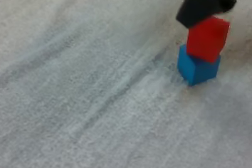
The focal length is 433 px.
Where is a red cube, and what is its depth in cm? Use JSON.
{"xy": [208, 38], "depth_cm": 53.2}
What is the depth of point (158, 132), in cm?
53.1
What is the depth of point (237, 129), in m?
0.543
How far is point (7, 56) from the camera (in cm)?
59.5
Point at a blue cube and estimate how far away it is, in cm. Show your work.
Position in the image: (197, 70)
Endpoints: (177, 61), (216, 74)
Size in pixels = √((216 - 177)² + (74 - 61)²) = 41 px
Actual size ≈ 5.6 cm
Depth = focal length × actual size / size in pixels = 433 × 5.6 / 41 = 59.1 cm
